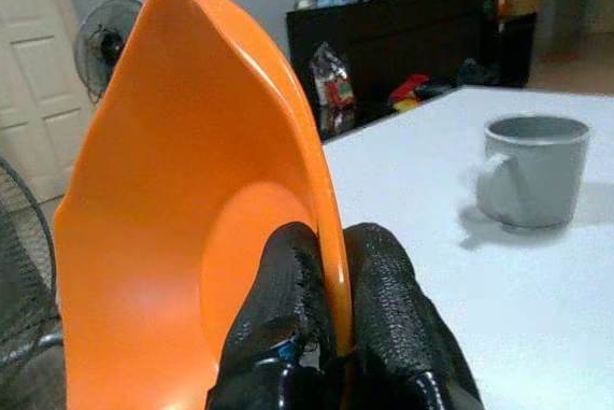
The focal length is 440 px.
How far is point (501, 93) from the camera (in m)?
0.77
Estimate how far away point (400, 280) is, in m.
0.07
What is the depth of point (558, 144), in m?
0.34
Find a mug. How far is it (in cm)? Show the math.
Location: (530, 169)
Opposite edges: (484, 163), (581, 178)
Size in pixels = √((581 − 484)² + (178 − 163)²) = 98 px
Actual size ≈ 7.9 cm
Distance = focal length × actual size ÷ size in pixels = 440 × 7.9 ÷ 98 = 35.5 cm
